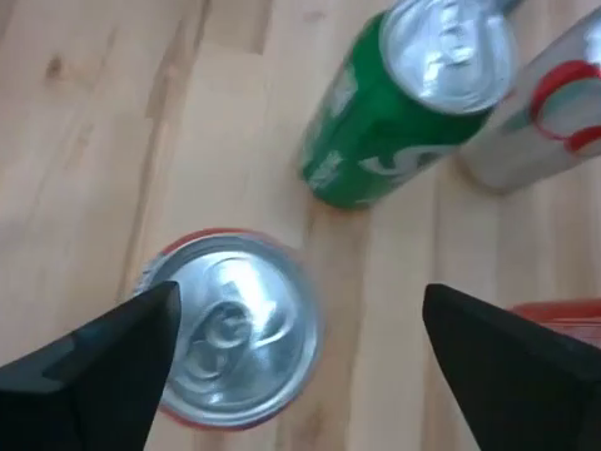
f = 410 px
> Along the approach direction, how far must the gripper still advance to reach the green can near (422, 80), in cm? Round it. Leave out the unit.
6
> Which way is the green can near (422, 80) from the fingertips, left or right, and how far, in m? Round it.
right: 0.05
